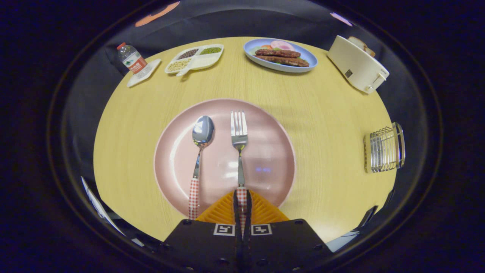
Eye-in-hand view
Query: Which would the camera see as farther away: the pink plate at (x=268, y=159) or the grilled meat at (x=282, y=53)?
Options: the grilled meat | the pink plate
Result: the grilled meat
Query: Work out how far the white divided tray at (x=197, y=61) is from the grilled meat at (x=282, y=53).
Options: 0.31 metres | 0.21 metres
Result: 0.21 metres
